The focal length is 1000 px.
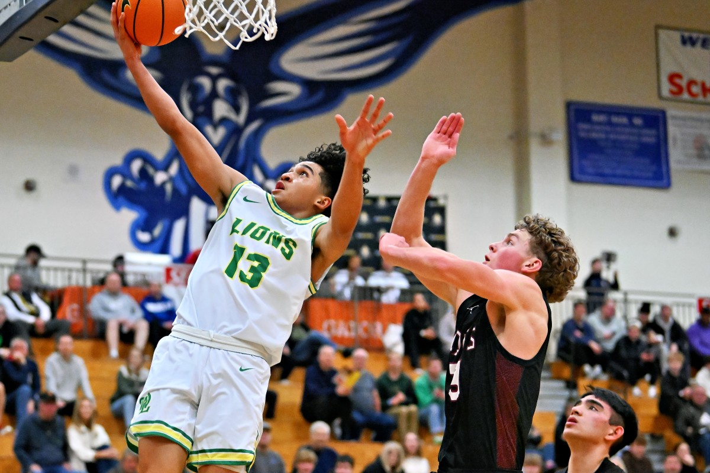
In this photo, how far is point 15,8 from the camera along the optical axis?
548cm

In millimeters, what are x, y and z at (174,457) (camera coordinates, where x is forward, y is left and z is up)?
(4039, 726, -893)

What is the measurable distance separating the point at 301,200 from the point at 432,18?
51.1 ft

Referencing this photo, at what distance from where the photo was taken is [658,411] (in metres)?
15.9

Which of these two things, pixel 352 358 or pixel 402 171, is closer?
pixel 352 358

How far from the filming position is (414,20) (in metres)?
19.5

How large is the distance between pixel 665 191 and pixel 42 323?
13.0 meters

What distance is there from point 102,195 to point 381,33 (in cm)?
617

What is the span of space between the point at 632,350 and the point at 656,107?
6.41m

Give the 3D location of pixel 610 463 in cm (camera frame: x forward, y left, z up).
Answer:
(495, -126, -112)

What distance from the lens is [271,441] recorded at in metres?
13.1

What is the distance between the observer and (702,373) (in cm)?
1612

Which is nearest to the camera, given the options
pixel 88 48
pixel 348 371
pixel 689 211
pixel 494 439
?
pixel 494 439

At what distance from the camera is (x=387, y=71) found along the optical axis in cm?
1931

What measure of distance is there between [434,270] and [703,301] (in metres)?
15.9

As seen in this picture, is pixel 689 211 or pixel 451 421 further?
pixel 689 211

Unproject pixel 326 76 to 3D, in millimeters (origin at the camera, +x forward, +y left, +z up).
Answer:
(18891, 529, 3015)

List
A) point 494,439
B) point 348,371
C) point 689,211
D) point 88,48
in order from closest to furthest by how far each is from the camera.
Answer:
point 494,439, point 348,371, point 88,48, point 689,211

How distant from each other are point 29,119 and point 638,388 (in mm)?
11051

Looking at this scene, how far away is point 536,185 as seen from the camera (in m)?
19.5

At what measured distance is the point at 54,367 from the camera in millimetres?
12430

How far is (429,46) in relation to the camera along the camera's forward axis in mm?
19578

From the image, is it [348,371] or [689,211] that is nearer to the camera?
[348,371]
